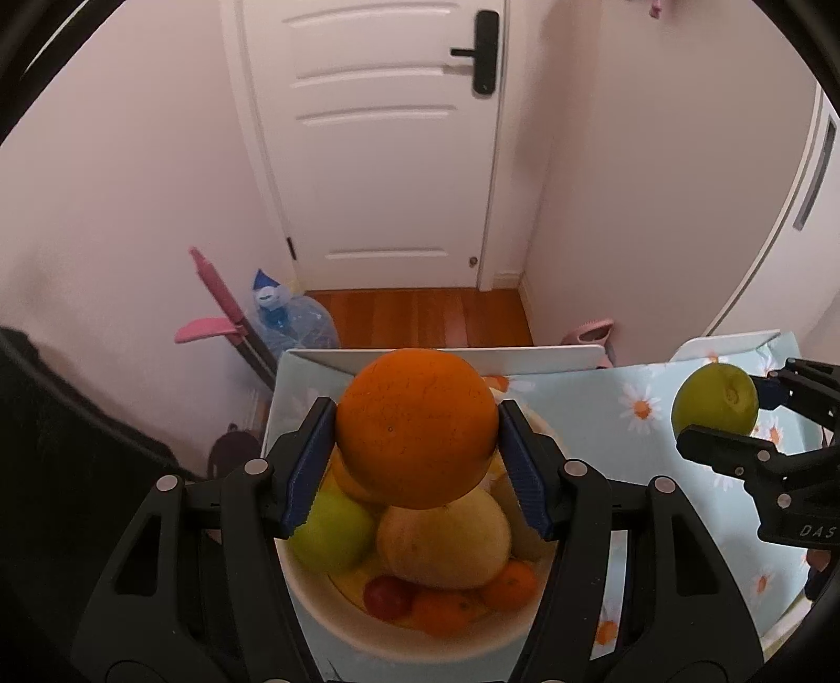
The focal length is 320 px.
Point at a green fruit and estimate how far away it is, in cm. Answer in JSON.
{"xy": [336, 534], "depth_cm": 14.6}
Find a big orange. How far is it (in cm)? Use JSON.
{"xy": [418, 416], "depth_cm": 9.8}
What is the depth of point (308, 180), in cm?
98.0
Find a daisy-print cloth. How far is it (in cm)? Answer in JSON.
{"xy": [610, 418], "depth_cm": 23.7}
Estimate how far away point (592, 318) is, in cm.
75.3
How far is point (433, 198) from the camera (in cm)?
105.8
